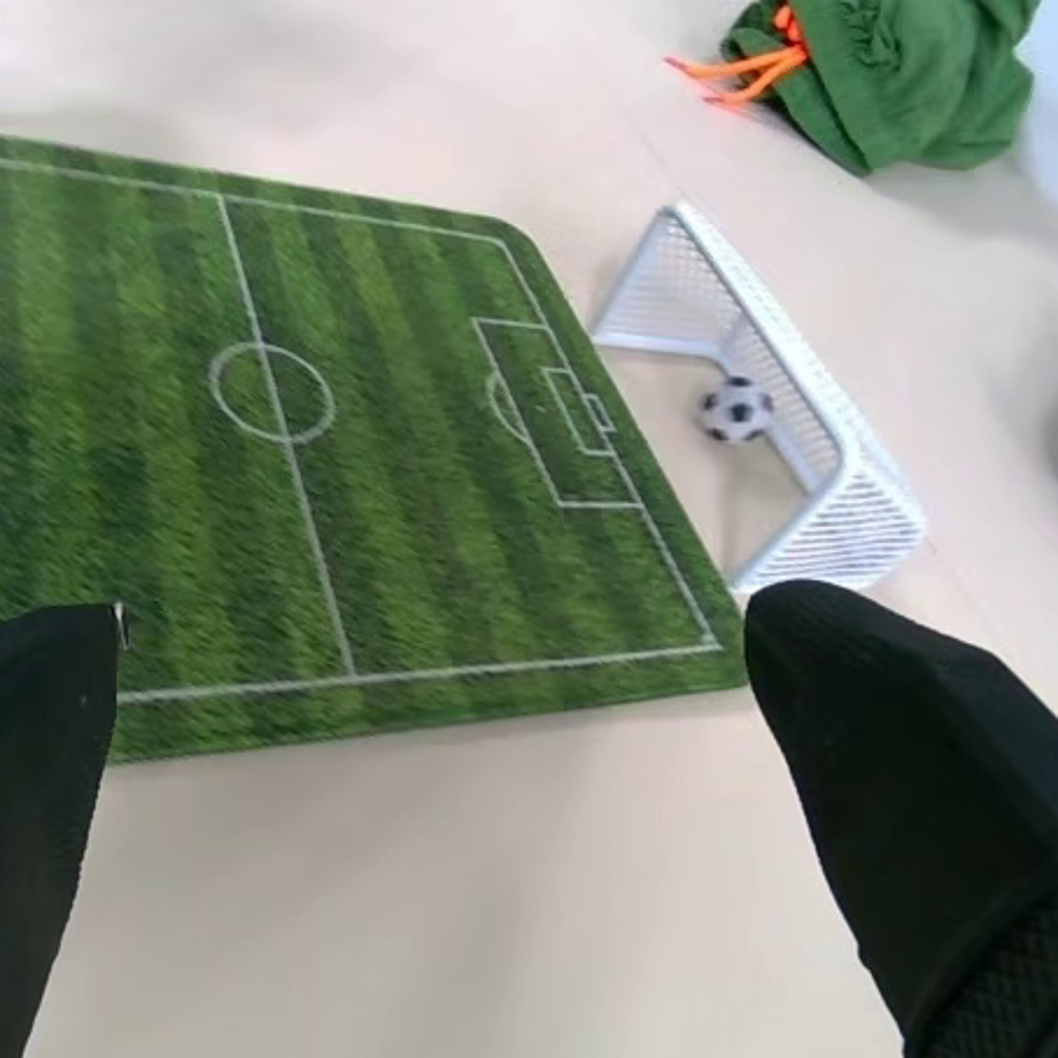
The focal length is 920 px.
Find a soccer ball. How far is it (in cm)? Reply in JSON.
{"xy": [737, 408], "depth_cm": 32.0}
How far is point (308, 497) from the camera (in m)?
0.23
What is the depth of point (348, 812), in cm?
18.4
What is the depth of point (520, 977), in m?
0.17
